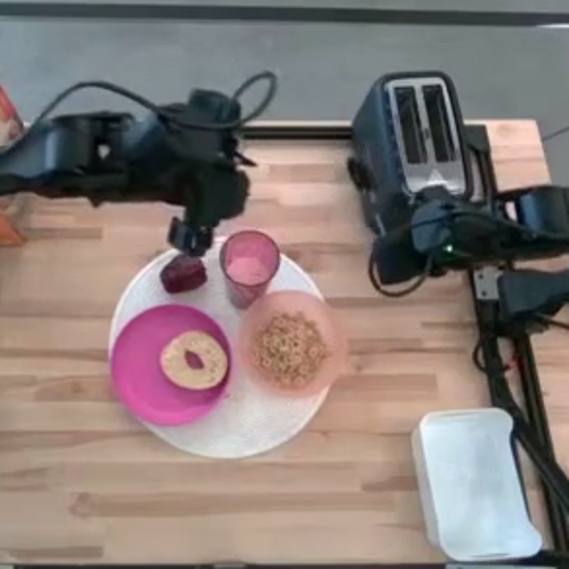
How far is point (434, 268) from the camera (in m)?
0.79
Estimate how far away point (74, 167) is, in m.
0.57
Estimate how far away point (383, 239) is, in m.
0.77
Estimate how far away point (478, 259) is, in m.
0.74
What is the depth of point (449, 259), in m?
0.77
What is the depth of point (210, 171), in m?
0.65
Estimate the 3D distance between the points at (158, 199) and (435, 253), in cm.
36.9
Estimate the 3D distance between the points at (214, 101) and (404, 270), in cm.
31.8
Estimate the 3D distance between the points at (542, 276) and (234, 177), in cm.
54.2
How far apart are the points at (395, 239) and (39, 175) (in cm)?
43.6
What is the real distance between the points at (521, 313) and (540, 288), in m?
0.05
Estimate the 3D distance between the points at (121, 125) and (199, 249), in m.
0.18
